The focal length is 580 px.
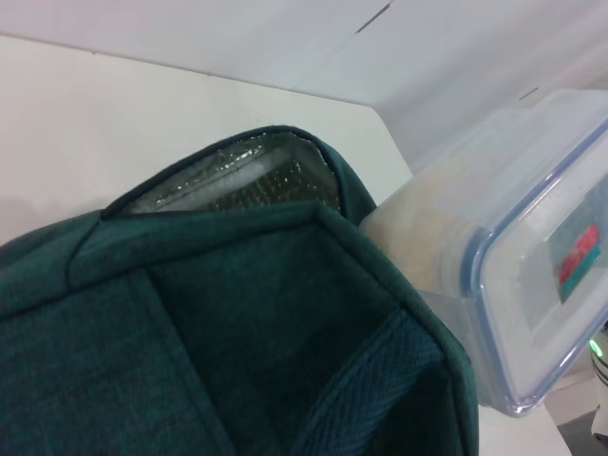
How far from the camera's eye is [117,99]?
44.9cm

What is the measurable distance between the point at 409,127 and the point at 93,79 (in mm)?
706

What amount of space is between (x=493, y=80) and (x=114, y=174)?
787 mm

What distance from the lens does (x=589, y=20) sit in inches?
36.94

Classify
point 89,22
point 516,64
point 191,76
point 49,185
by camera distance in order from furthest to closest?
point 516,64, point 191,76, point 89,22, point 49,185

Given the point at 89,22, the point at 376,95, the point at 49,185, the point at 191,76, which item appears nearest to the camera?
the point at 49,185

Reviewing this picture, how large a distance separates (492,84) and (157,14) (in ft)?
2.423

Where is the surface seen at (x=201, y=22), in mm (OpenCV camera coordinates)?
(-79, -171, 476)

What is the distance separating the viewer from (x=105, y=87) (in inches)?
17.50

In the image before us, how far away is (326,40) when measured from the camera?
1.963 ft

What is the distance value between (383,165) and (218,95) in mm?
300

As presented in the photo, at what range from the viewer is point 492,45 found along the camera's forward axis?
83.8 centimetres

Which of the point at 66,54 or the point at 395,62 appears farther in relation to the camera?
the point at 395,62

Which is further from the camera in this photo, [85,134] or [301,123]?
[301,123]

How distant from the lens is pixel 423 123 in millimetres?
1057

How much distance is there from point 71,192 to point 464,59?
0.646m

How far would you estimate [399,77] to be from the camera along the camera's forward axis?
0.793m

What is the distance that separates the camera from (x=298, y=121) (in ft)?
2.161

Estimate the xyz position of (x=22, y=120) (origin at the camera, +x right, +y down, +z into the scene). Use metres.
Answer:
(-0.176, -0.071, 0.373)

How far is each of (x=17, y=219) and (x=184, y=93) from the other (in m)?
0.223

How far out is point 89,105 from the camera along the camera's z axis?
42.4cm

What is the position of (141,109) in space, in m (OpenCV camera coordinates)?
(-0.125, -0.097, 0.464)

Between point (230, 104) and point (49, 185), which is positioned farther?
point (230, 104)
